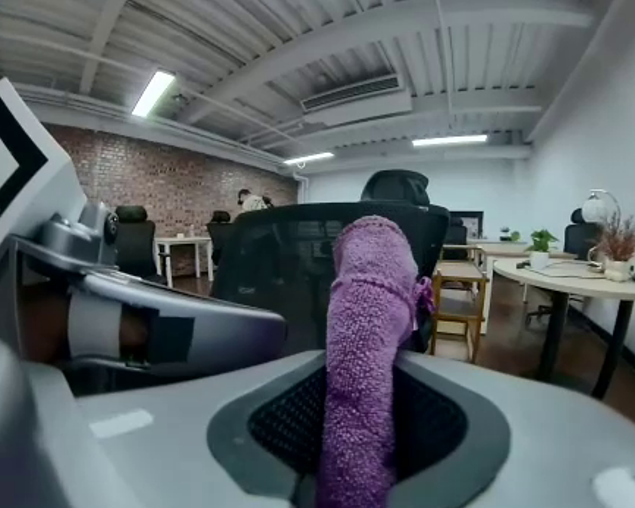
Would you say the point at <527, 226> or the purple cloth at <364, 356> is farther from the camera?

It's the point at <527, 226>.

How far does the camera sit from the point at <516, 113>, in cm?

About 230.6 centimetres.

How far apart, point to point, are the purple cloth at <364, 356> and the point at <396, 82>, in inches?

Roughly 117.6 inches in a straight line.

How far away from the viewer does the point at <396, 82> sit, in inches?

Somewhere near 81.4 inches.

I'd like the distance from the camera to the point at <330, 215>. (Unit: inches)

About 17.2 inches.

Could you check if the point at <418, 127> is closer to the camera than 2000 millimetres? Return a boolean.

false

